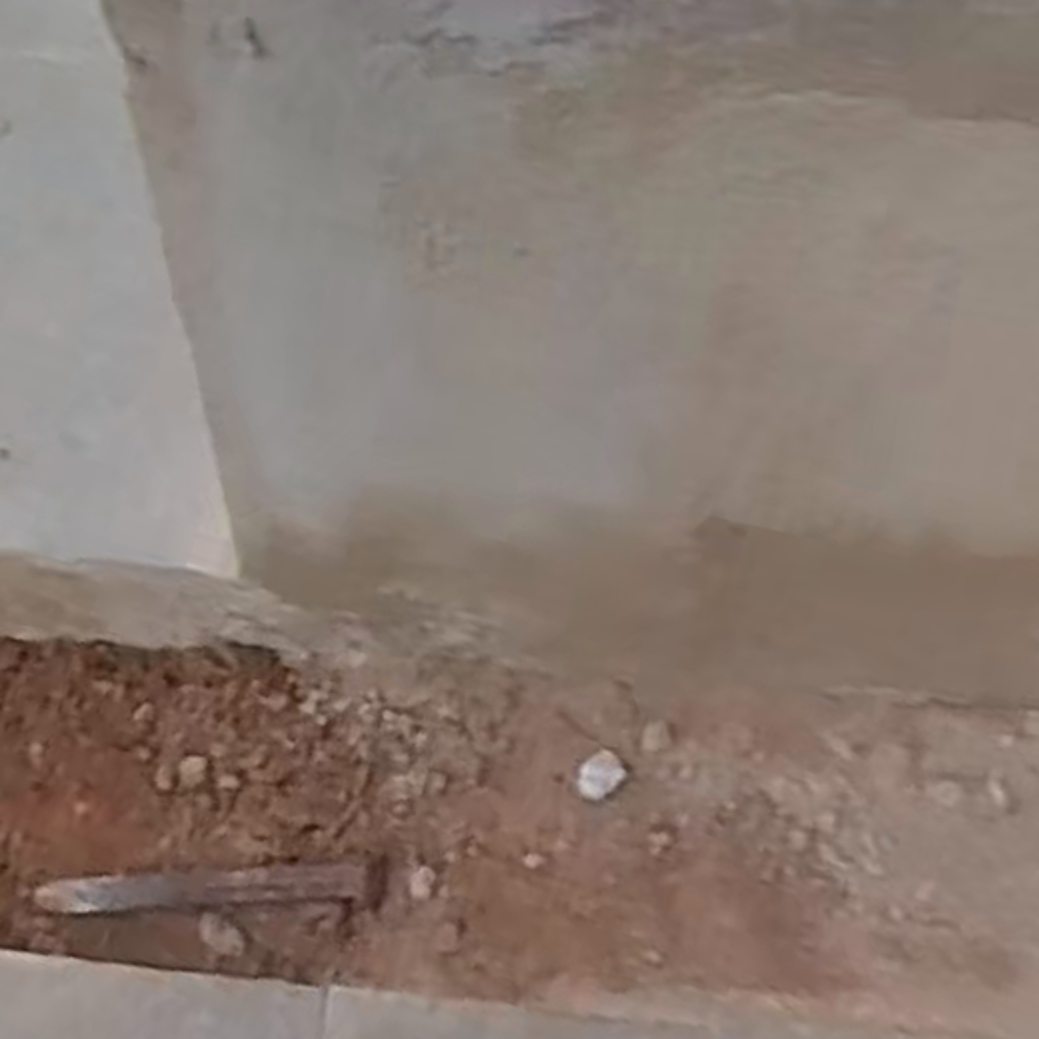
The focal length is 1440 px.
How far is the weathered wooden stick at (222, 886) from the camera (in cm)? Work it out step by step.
Endpoints: (31, 897), (371, 880)
Actual size ~ 14.8 cm
Size in the image = sqrt((371 - 31)**2 + (897 - 880)**2) = 340 px
Depth = focal length * actual size / size in the image = 1440 * 14.8 / 340 = 62.7 cm
